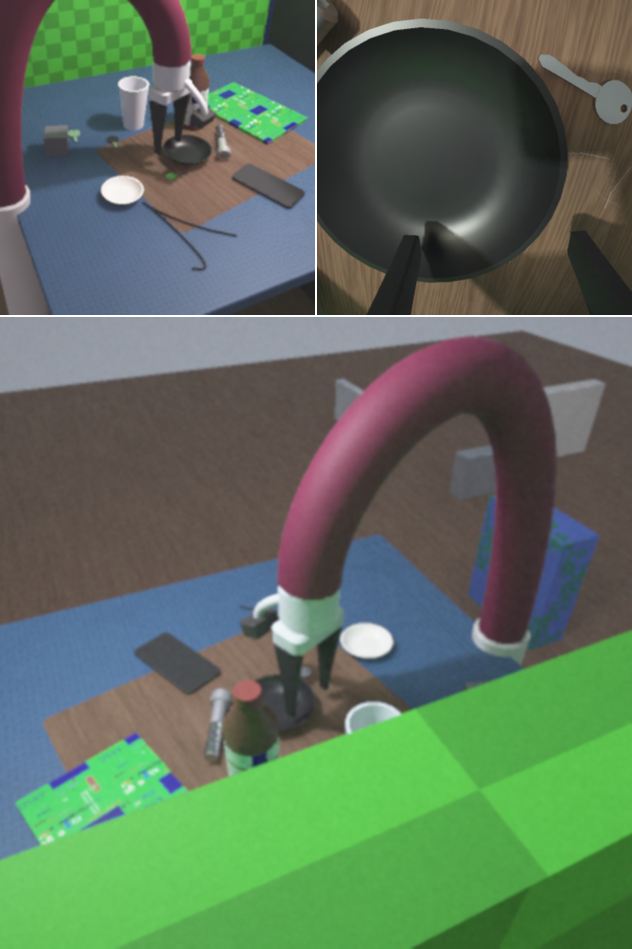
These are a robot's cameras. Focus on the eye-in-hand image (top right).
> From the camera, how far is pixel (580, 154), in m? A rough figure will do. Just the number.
0.13
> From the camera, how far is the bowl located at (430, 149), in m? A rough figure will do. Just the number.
0.12
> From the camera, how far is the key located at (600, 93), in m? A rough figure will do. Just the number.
0.11
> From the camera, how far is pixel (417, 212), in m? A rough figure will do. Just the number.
0.13
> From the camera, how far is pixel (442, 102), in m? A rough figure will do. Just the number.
0.11
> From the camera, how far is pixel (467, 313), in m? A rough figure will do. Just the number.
0.16
